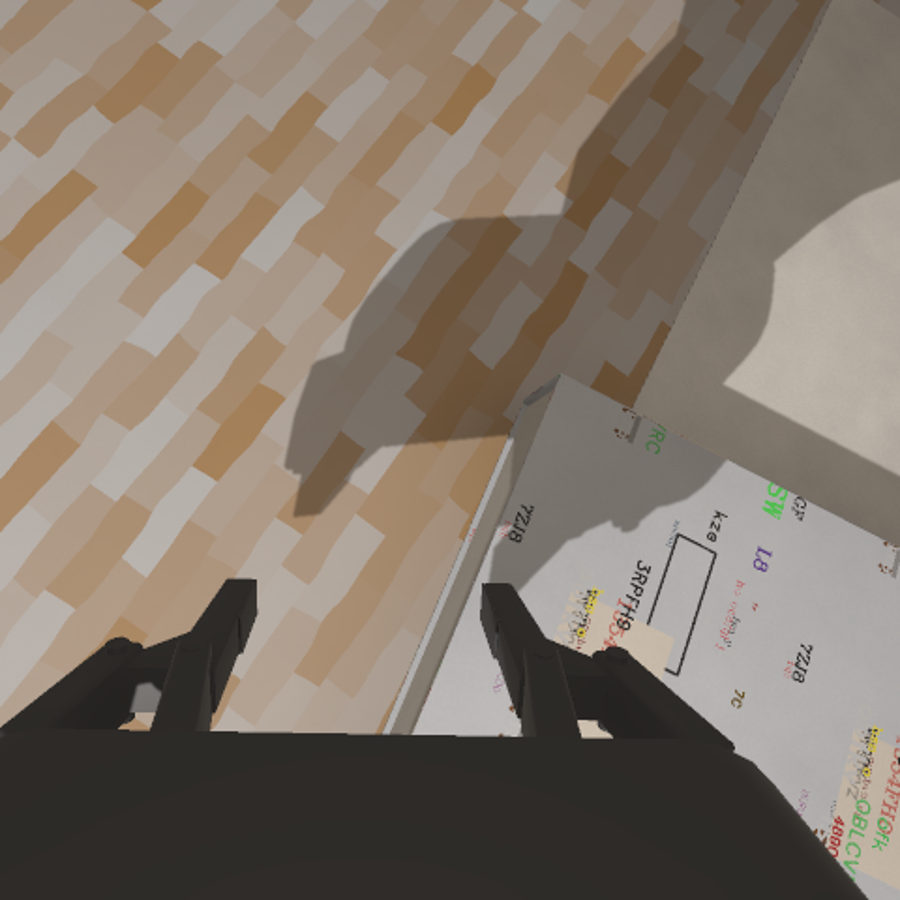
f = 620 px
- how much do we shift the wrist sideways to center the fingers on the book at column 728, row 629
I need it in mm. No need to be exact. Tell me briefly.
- 103 mm right or so.
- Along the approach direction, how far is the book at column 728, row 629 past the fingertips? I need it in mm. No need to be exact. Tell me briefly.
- 12 mm forward.
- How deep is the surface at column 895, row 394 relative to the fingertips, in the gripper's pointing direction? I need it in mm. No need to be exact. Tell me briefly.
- Approximately 89 mm.
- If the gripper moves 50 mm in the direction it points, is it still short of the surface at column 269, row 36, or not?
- yes
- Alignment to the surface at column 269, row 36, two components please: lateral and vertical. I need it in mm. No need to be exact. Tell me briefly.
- Correction is 38 mm left and 170 mm up.
